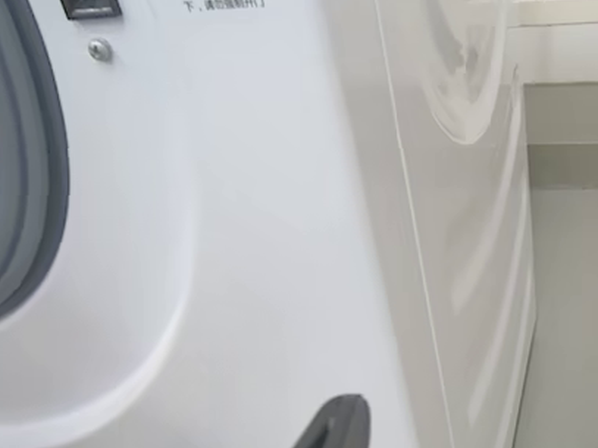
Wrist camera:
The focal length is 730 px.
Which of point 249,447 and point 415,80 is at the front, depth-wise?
Point 415,80.
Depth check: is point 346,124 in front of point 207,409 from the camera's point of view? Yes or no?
Yes.
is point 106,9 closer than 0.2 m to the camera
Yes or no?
No.
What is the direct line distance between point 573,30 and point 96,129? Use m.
0.896 m.
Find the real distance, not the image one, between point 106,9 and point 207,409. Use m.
0.188 m.
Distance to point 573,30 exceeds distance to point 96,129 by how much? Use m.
0.709 m.
